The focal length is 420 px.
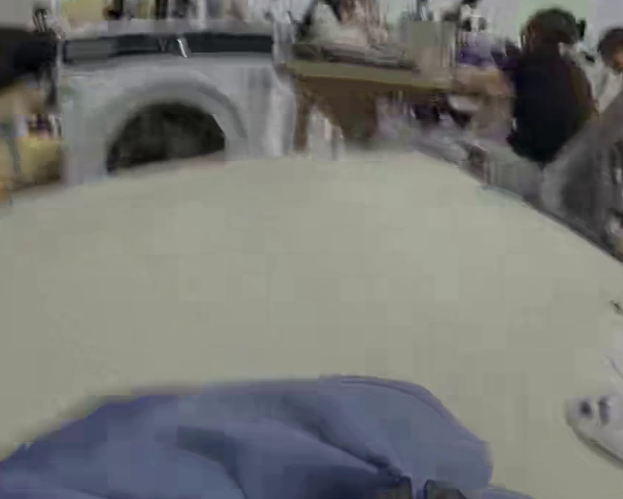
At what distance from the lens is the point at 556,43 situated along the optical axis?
1.096m

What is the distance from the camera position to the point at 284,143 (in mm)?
1298

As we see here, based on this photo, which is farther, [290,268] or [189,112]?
[189,112]

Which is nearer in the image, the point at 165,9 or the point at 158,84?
the point at 158,84

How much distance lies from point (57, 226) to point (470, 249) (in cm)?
65.6

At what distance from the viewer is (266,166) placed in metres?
0.870

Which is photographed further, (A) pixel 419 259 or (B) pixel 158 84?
(B) pixel 158 84

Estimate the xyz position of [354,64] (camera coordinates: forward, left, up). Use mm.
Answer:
(1242, -110, 583)

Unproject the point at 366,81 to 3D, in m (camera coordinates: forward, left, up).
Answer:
(1.220, -0.149, 0.518)

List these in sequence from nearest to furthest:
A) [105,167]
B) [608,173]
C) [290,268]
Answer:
[290,268] → [608,173] → [105,167]

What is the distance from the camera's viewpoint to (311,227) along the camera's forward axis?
0.638m

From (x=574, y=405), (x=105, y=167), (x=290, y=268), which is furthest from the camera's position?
(x=105, y=167)

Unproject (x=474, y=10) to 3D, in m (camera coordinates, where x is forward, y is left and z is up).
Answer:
(3.469, -1.430, 2.396)

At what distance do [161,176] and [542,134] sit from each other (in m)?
1.050

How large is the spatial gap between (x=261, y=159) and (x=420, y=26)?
33.88 inches

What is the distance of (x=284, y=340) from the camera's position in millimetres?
410

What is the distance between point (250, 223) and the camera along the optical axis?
0.633 metres

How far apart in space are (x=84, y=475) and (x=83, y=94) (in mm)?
983

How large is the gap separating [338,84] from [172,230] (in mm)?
821

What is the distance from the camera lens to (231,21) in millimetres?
1107

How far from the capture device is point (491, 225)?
71.9cm

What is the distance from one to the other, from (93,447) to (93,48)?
98.3cm

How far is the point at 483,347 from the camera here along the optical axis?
417mm
